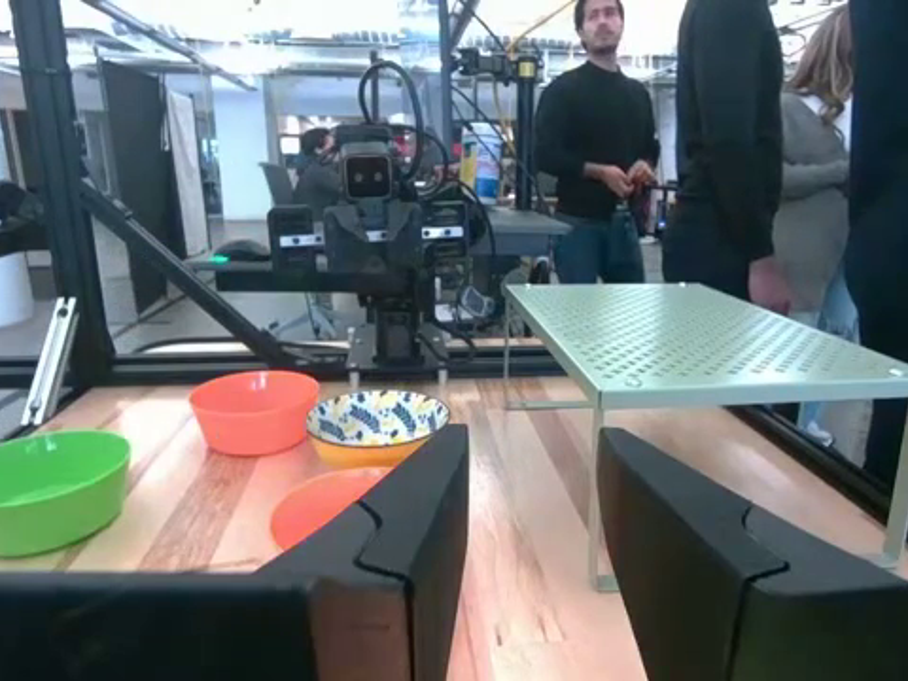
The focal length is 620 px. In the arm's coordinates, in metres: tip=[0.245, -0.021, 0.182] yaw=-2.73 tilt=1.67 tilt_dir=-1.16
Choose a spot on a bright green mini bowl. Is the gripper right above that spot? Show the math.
Bright green mini bowl: at (4, 509)
Where the gripper would land: below the picture
Offset right in the picture ~ -0.312 m
Offset up in the picture ~ 0.242 m
Picture right, in the arm's axes = (cos(yaw), sin(yaw)) = (cos(-2.73), sin(-2.73)) = (-0.916, -0.400)
Picture up, in the arm's axes = (-sin(yaw), cos(yaw)) = (0.400, -0.916)
Move = offset right * picture right + offset up * picture up = -0.312 * (-0.916, -0.400) + 0.242 * (0.400, -0.916) = (0.383, -0.097) m
Goal = tip + move = (0.245, -0.021) + (0.383, -0.097) = (0.628, -0.118) m
Length of the move = sqrt(0.383**2 + (-0.097)**2) = 0.395 m
Lined up (within 0.02 m)? 0.395 >= 0.02, so no
